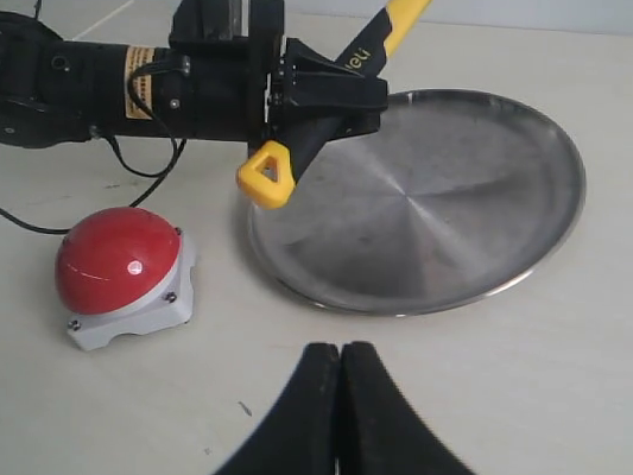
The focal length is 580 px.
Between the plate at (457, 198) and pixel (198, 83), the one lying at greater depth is the plate at (457, 198).
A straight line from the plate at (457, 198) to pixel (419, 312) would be 11.2 cm long.
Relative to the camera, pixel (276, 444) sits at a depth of 8.0 cm.
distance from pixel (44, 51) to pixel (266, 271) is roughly 19.8 cm
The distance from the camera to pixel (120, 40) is 80.9 cm.
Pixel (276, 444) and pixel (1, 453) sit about 38.5 cm from each other.
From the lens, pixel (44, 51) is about 33.6 cm away.
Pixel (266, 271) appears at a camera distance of 43.1 cm.
